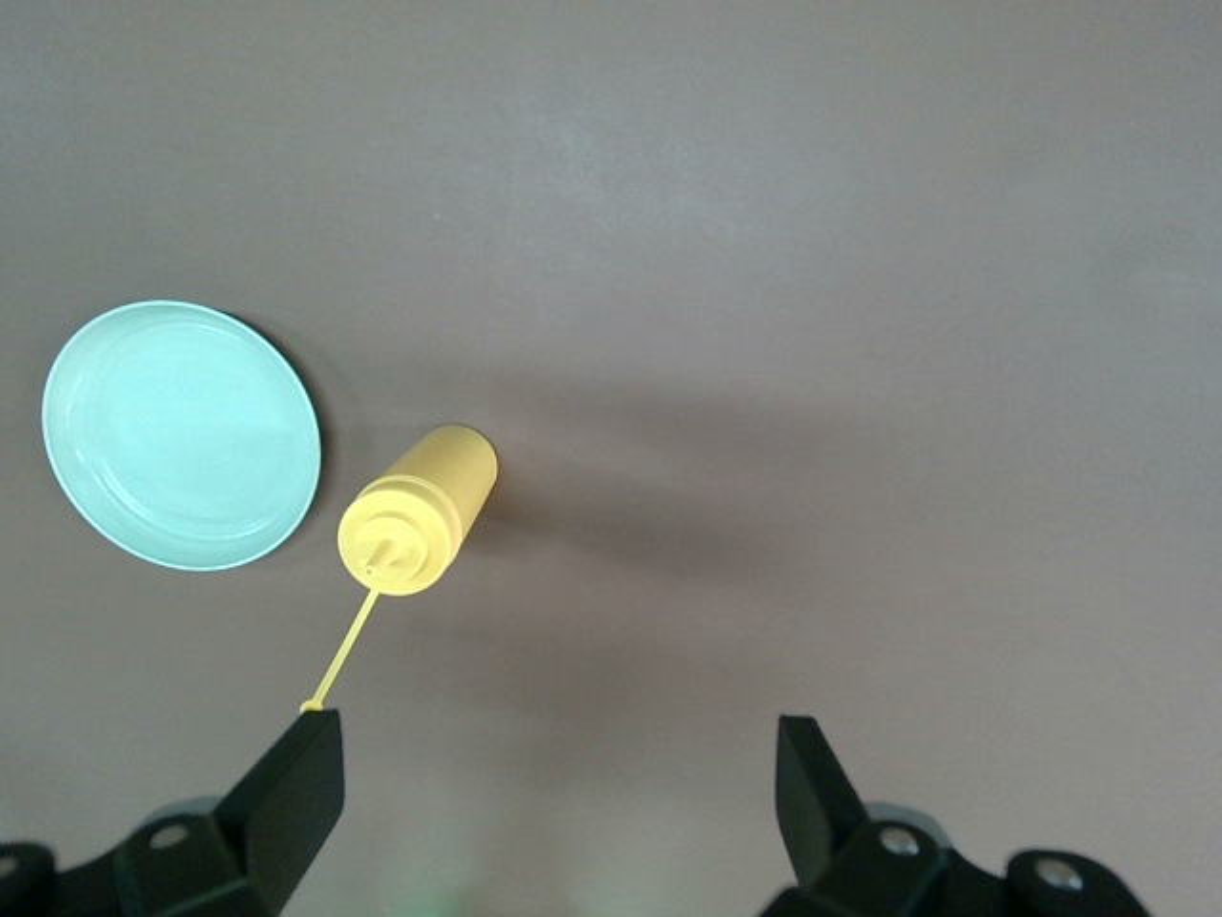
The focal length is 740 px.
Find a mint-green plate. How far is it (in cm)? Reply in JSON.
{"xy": [180, 425], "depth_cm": 54.6}
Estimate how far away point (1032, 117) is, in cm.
49.5
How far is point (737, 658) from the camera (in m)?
0.60
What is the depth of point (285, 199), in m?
0.51
